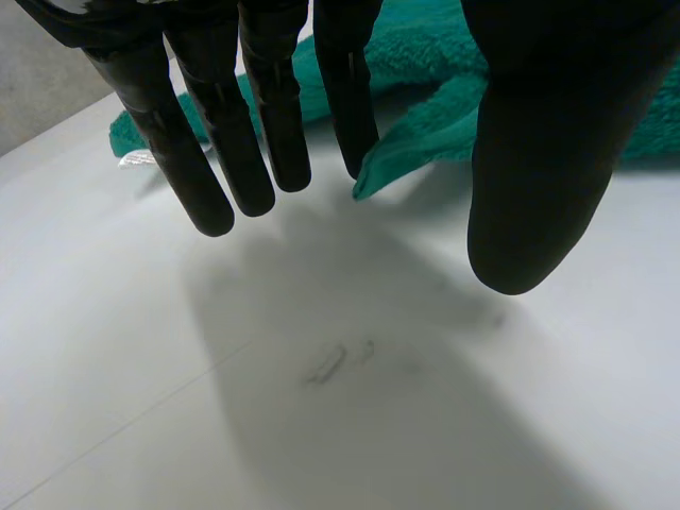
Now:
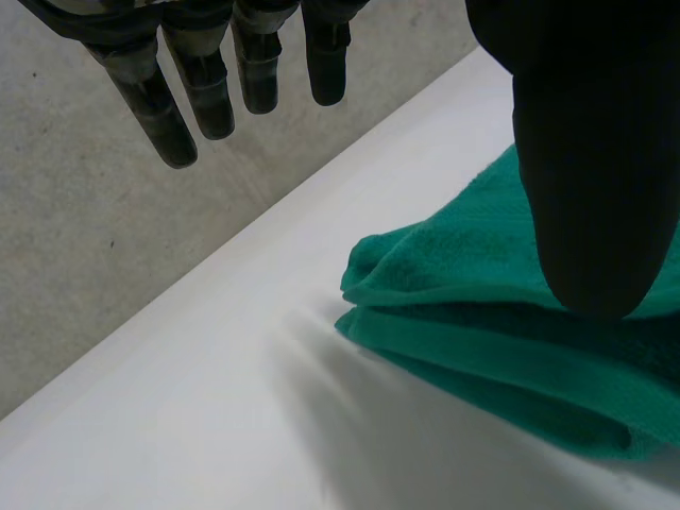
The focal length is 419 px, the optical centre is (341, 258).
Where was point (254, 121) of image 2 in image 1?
out of view
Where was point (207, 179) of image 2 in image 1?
out of view
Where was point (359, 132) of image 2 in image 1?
out of view
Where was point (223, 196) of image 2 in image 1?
out of view
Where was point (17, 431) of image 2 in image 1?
[65, 140]
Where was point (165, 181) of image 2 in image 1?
out of view
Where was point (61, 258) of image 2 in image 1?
out of view
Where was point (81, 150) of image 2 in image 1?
out of view
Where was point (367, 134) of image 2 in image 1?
out of view
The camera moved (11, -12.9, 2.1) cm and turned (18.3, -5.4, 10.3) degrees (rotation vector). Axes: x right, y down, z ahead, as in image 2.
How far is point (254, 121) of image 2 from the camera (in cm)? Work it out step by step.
Same point in image 1: out of view, so can't triangulate
Estimated depth ≈ 64.5 cm
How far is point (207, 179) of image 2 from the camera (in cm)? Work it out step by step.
Same point in image 1: out of view, so can't triangulate
Estimated depth ≈ 63.1 cm
